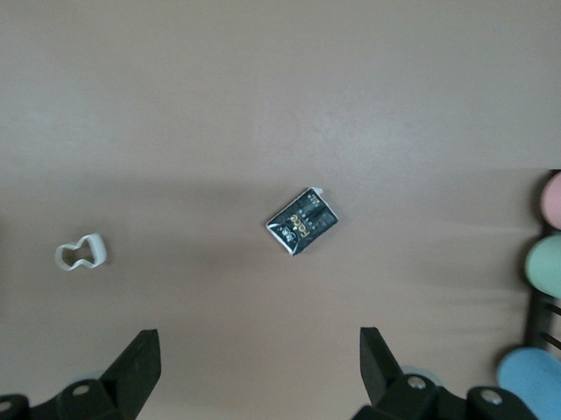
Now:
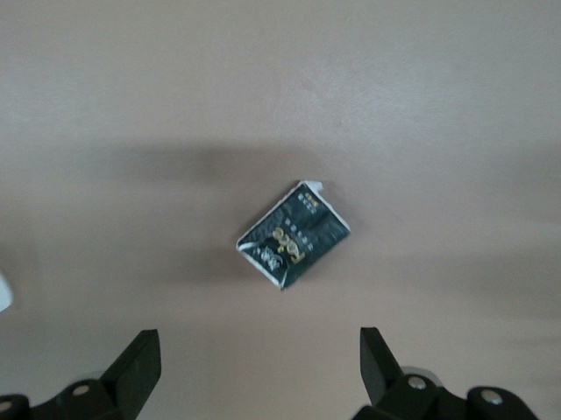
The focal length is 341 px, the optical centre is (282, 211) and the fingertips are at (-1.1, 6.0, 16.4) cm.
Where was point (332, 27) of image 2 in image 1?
[333, 97]
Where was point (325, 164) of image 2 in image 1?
[324, 178]
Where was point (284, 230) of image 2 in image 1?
[298, 216]
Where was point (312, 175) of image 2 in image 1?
[316, 184]
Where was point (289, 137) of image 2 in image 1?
[303, 160]
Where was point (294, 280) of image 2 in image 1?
[302, 249]
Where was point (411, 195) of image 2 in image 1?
[378, 201]
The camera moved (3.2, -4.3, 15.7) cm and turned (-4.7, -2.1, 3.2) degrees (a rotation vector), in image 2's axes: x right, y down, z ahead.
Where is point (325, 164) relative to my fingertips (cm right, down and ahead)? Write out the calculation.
Match in image 1: (324, 178)
Lens distortion: small, but the point shifts too little to triangulate reliably
Depth: about 27.3 cm
Right of the camera = (x - centre x) * depth / focal length = (325 - 282) * 27.3 / 341 = 3.4 cm
Down from the camera = (y - centre y) * depth / focal length = (164 - 211) * 27.3 / 341 = -3.8 cm
Offset = (right, down, depth) - fingertips = (3.4, -3.8, 27.3) - (-1.1, 6.0, 16.4) = (4.5, -9.8, 10.9) cm
Between the fingers? no
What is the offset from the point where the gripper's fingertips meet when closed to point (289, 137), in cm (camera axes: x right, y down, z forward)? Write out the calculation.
Match in image 1: (303, 160)
Lens distortion: small
With the camera's turn undone = (303, 160) rotated by (4.7, 2.1, -3.2) degrees = (312, 129)
Parallax in x = 312 - 289 = 23 px
Pixels from centre = 312 - 282 = 30 px
Depth = (focal length * move right - pixels from centre * move ahead) / parallax = (341 * 3.2 - 30 * 15.7) / 23 = (1091.2 - 471) / 23 = 620.2 / 23 = 27.0 cm
Right of the camera = (x - centre x) * depth / focal length = (289 - 282) * 27.0 / 341 = 0.6 cm
Down from the camera = (y - centre y) * depth / focal length = (137 - 211) * 27.0 / 341 = -5.9 cm
Offset = (right, down, depth) - fingertips = (0.6, -5.9, 27.0) - (-1.1, 6.0, 16.4) = (1.7, -11.9, 10.6) cm
Between the fingers? no
